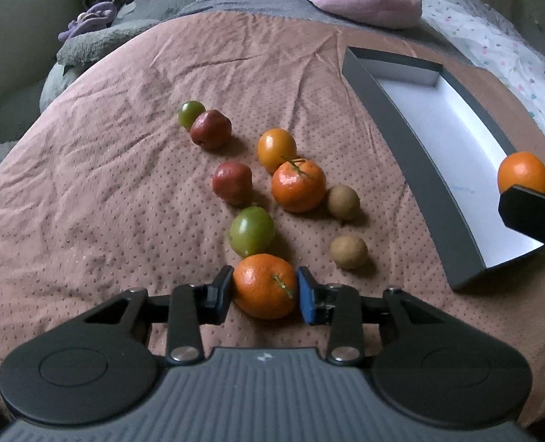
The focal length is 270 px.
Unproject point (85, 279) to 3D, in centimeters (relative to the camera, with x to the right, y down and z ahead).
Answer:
(-12.7, 4.2, 15.1)

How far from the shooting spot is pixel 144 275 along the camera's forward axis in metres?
0.16

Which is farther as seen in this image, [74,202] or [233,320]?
[74,202]

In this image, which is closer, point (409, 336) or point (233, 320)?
point (409, 336)

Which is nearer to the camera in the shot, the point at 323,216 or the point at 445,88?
the point at 323,216

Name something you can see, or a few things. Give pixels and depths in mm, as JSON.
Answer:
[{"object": "stemmed mandarin", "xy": [263, 284], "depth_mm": 133}, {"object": "green plum", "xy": [252, 230], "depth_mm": 172}, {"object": "pink bedspread", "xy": [102, 184], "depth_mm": 193}, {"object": "box", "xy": [423, 178], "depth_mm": 206}]

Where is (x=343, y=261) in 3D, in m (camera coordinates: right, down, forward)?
(0.047, 0.027, 0.175)

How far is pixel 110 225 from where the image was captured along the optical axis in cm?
17.6

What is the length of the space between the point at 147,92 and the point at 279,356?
1.029 feet

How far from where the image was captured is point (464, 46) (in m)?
0.56

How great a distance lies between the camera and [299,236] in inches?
7.71

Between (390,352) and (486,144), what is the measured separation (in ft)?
1.20

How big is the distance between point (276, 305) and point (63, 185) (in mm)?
207

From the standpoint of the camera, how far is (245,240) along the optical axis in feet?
0.56

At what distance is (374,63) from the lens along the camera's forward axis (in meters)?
0.32

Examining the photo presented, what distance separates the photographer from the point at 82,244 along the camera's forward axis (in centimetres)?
16.4

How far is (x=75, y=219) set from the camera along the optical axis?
0.17 meters

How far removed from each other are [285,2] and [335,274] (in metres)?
0.72
